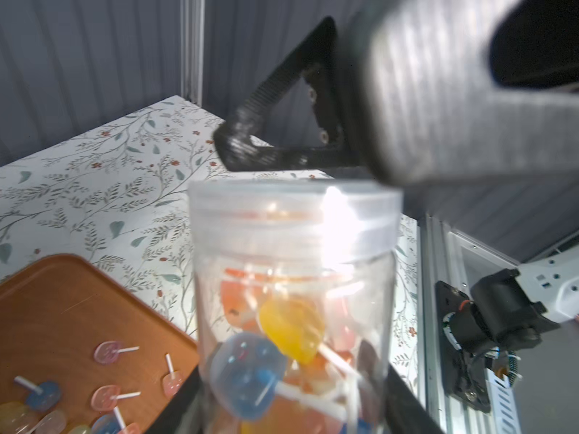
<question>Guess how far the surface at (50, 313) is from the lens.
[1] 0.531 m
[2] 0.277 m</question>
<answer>[2]</answer>
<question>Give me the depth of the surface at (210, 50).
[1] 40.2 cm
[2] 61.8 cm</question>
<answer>[2]</answer>
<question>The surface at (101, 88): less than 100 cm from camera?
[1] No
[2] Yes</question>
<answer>[2]</answer>
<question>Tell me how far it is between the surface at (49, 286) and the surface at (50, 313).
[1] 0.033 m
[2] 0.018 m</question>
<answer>[1]</answer>
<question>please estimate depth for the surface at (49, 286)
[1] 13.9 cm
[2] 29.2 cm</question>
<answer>[2]</answer>
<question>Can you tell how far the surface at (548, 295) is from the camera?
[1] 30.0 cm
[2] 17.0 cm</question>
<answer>[1]</answer>
